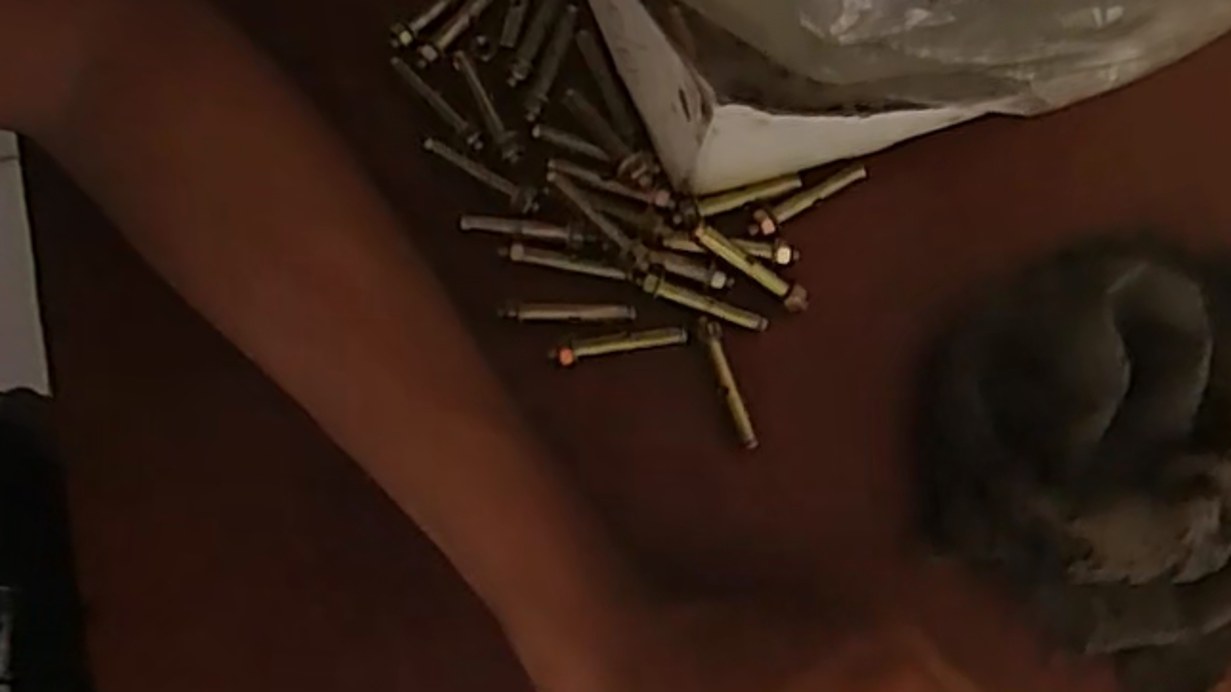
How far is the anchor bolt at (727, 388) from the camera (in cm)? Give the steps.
Edge pixels: (704, 317), (748, 449)
Actual size: about 4.7 cm
Apparent size = sqrt((748 - 704)^2 + (449 - 317)^2) = 139 px
Focal length: about 1090 px
Distance from the camera = focal length * actual size / apparent size = 1090 * 4.7 / 139 = 36.9 cm
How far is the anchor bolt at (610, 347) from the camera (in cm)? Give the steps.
Edge pixels: (550, 357), (687, 331)
Actual size: about 4.8 cm
Apparent size = sqrt((687 - 550)^2 + (357 - 331)^2) = 139 px
Distance from the camera = focal length * actual size / apparent size = 1090 * 4.8 / 139 = 37.6 cm
